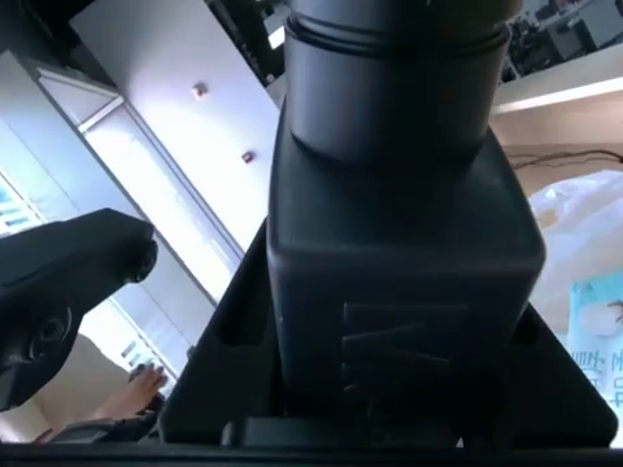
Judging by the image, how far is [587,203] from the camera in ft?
1.342

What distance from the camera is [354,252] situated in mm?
56

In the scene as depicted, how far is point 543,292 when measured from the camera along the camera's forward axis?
1.425ft

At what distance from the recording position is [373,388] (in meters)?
0.075

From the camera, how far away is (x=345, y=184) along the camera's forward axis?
6.3 centimetres

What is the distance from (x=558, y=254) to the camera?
0.429 m

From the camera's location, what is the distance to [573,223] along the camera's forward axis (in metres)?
0.415

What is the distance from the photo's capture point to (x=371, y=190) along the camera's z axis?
0.205 feet
